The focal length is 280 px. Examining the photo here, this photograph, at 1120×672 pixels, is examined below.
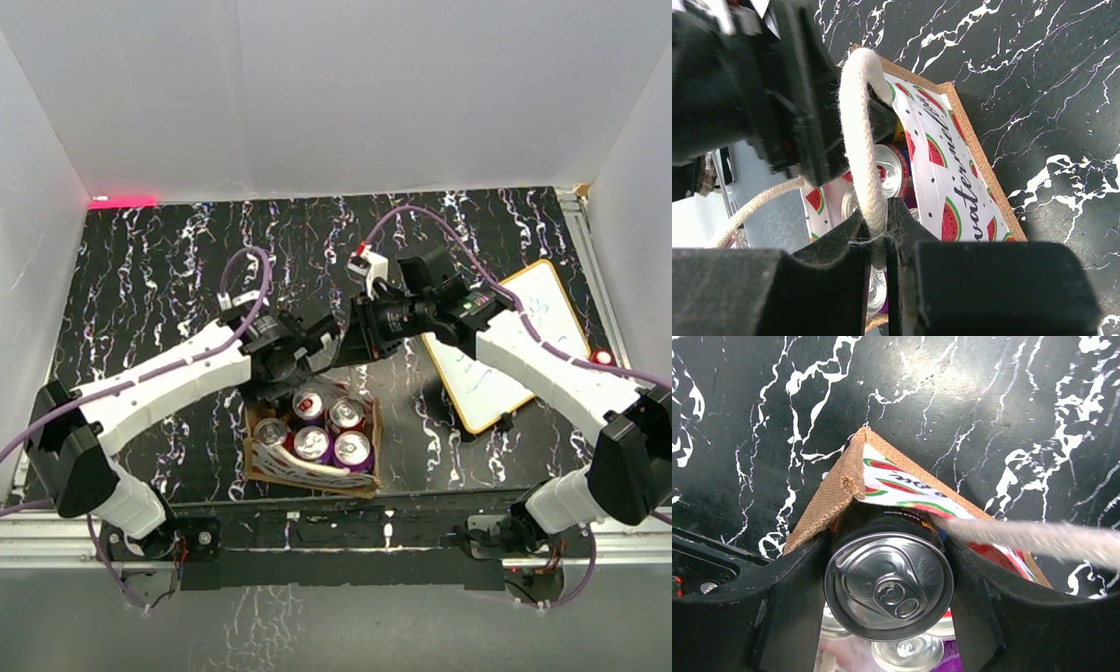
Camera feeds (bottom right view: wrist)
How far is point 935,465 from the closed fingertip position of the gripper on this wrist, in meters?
0.139

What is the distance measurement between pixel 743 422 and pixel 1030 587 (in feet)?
0.857

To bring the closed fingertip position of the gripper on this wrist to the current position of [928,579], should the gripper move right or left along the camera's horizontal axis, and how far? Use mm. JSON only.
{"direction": "right", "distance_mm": 18}

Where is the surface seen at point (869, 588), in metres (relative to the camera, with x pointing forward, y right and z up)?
(0.118, -0.009, -0.035)

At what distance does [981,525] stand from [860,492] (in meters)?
0.055

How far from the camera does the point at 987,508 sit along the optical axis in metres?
0.287

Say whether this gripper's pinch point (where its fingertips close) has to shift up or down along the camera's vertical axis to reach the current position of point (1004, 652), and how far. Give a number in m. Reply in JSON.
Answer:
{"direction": "down", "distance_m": 0.019}

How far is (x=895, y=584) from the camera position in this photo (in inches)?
4.54

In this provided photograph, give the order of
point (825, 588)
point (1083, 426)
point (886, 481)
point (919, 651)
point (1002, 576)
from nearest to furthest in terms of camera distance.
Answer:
point (1002, 576), point (825, 588), point (886, 481), point (919, 651), point (1083, 426)

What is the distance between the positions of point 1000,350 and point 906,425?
0.101 meters

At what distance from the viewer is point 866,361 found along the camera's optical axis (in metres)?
0.231

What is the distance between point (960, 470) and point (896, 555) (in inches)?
6.97

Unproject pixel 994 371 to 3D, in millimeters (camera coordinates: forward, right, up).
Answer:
(237, 90, 117)

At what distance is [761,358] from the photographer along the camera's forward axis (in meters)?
0.227

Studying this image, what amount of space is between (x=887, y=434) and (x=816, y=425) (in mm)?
66

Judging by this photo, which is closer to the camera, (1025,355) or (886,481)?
(886,481)

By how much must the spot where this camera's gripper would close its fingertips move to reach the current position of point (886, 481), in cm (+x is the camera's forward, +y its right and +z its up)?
(1.5, -0.1, 3.4)

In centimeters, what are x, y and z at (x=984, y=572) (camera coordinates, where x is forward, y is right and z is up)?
(9.2, 3.1, -2.2)

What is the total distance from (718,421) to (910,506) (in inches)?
8.47

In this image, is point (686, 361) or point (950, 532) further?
point (686, 361)

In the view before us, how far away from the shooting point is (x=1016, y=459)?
0.877ft

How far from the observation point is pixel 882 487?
0.489 feet

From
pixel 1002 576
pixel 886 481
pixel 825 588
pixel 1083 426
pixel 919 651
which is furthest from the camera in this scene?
pixel 1083 426

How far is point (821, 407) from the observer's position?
244 millimetres

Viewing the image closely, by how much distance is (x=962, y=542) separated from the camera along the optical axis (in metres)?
0.129

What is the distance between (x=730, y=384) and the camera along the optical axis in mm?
234
